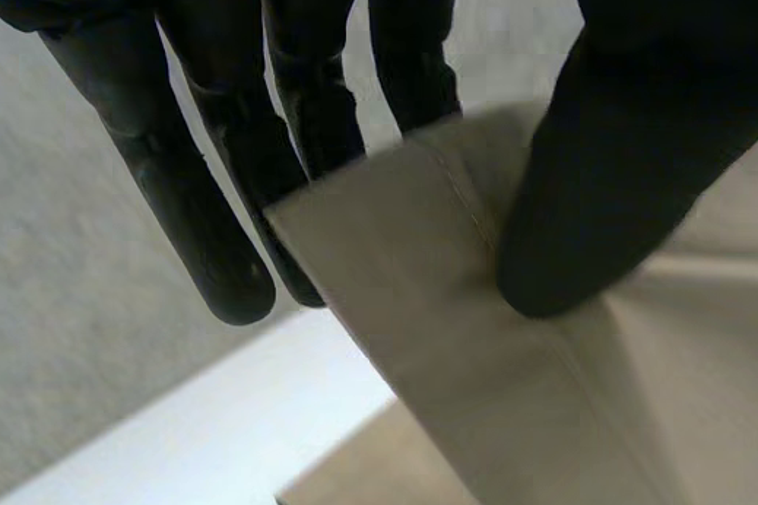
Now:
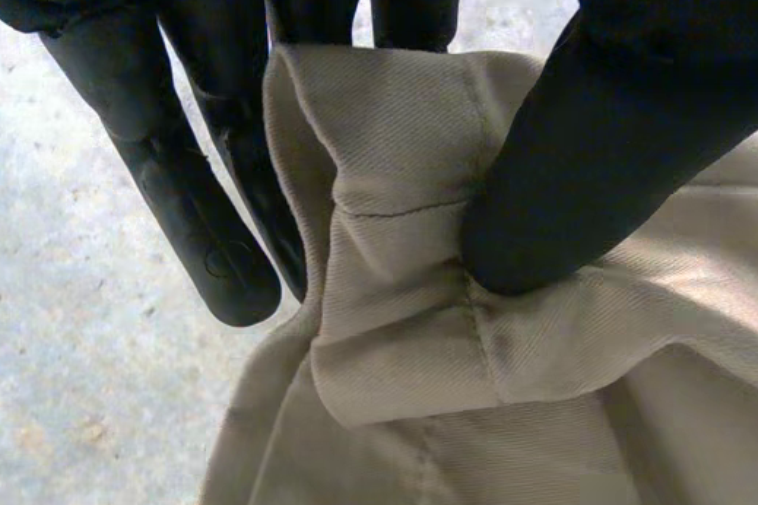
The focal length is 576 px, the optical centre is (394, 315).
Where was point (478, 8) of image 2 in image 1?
out of view
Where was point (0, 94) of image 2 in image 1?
out of view
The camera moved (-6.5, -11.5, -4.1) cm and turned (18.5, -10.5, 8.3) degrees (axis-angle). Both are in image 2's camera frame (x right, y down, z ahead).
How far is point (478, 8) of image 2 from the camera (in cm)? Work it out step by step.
In image 1: out of view, so can't triangulate
Depth by eye ~ 85.1 cm
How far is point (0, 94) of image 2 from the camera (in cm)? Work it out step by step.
In image 1: out of view, so can't triangulate
Depth by eye ~ 63.0 cm
